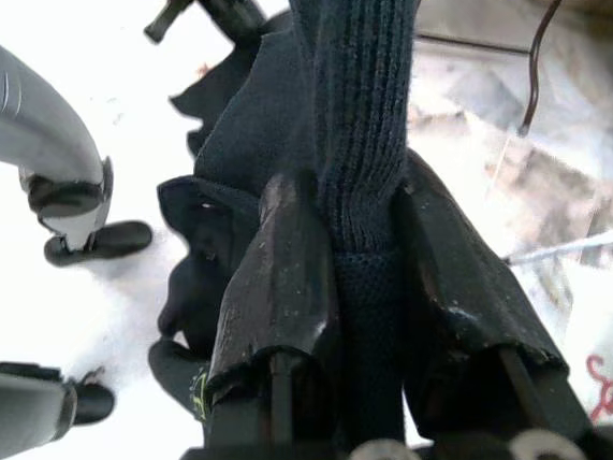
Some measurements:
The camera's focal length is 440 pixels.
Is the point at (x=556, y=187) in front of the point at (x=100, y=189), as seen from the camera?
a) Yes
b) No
b) No
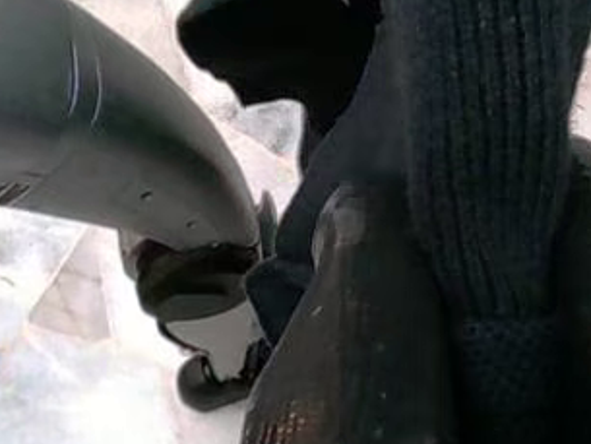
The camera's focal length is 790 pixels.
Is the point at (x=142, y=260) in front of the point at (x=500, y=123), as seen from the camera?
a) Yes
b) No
b) No
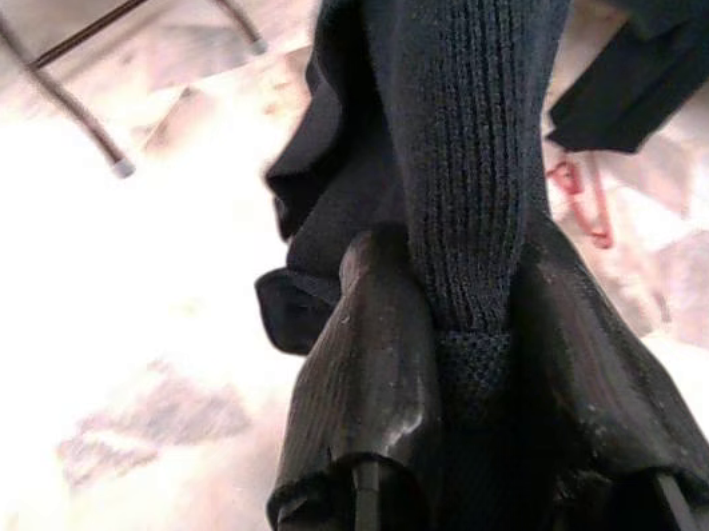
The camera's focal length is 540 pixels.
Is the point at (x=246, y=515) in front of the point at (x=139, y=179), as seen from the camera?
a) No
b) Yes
b) Yes
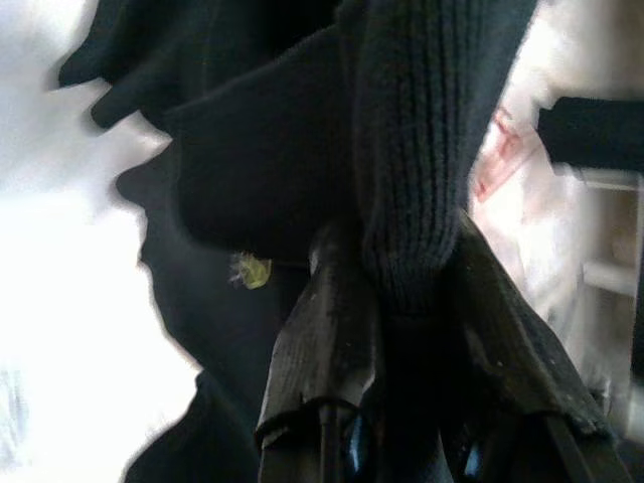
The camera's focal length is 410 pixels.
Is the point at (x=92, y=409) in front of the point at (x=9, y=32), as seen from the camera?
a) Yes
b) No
b) No
